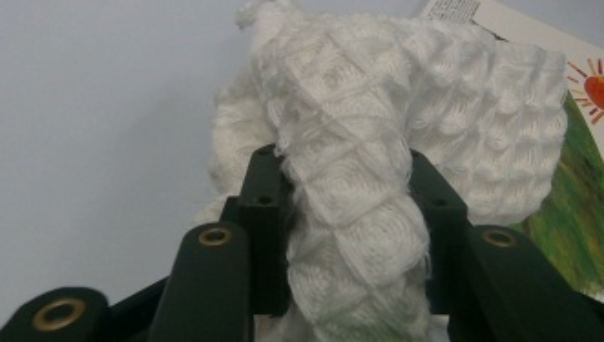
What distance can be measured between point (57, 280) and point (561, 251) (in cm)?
20.4

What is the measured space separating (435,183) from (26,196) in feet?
0.562

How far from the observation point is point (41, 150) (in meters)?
0.181

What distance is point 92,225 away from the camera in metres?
0.167

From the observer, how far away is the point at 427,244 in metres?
0.072

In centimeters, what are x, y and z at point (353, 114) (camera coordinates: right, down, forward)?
(1.1, -1.2, 8.2)

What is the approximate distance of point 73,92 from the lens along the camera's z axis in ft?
0.643

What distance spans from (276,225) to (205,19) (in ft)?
0.591

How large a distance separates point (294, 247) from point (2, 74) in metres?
0.201

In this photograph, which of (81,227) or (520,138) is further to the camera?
(81,227)

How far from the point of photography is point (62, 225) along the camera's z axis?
16.6cm

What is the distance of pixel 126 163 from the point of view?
18.1cm

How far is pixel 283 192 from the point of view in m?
0.084

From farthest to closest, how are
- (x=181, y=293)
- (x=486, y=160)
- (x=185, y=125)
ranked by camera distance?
1. (x=185, y=125)
2. (x=486, y=160)
3. (x=181, y=293)

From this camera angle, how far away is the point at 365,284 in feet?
0.224

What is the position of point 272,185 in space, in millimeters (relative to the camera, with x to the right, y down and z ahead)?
(-6, 3, 83)

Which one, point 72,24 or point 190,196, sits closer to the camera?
point 190,196

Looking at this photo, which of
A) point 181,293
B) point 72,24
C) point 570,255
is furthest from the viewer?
point 72,24

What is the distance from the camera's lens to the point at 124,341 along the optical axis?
64 mm

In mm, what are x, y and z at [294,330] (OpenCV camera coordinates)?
(-1, 31, 76)

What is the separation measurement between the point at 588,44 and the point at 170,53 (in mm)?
228

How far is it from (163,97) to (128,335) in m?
0.151

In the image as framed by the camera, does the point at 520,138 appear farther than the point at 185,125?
No
